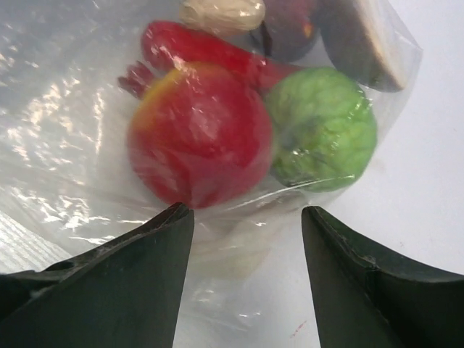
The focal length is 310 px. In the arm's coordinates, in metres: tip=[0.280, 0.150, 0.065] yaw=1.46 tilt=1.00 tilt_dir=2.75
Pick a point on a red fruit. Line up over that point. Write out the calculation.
Red fruit: pixel (197, 134)
Spot straight below the gripper: (214, 206)
Gap right in the image ≈ -0.026 m
Gap up in the image ≈ 0.033 m
Image right, in the arm's axes = (cos(yaw), sin(yaw)) = (cos(1.46), sin(1.46)) = (0.111, 0.994)
Image up, in the arm's axes = (-sin(yaw), cos(yaw)) = (-0.994, 0.111)
Move = gap right × image right + gap up × image up = -0.026 × (0.111, 0.994) + 0.033 × (-0.994, 0.111) = (-0.036, -0.022) m
Target = tip + move = (0.280, 0.150) + (-0.036, -0.022) = (0.244, 0.128) m
Distance to move = √((-0.036)² + (-0.022)²) = 0.042 m
Lined up before the move (within 0.02 m)? 0.042 ≥ 0.02, so no
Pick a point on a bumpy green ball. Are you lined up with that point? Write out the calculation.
Bumpy green ball: pixel (320, 127)
Spot straight below the gripper: (214, 206)
Gap right in the image ≈ 0.044 m
Gap up in the image ≈ 0.044 m
Image right, in the arm's axes = (cos(yaw), sin(yaw)) = (cos(1.46), sin(1.46)) = (0.111, 0.994)
Image up, in the arm's axes = (-sin(yaw), cos(yaw)) = (-0.994, 0.111)
Move = gap right × image right + gap up × image up = 0.044 × (0.111, 0.994) + 0.044 × (-0.994, 0.111) = (-0.039, 0.049) m
Target = tip + move = (0.280, 0.150) + (-0.039, 0.049) = (0.241, 0.199) m
Distance to move = √((-0.039)² + 0.049²) = 0.063 m
Lined up (within 0.02 m)? 0.063 ≥ 0.02, so no
